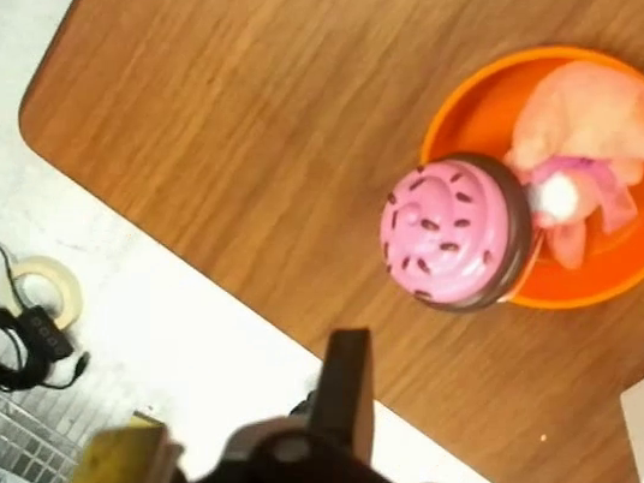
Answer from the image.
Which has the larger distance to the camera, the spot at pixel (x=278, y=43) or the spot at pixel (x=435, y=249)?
spot at pixel (x=278, y=43)
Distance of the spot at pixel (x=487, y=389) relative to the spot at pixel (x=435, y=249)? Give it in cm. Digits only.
11.7
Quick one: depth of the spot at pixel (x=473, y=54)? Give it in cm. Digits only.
29.9
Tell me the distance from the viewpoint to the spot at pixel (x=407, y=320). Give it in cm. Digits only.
34.5
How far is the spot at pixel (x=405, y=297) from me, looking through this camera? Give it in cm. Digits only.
34.2
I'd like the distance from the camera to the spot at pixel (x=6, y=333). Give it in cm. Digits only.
137.8
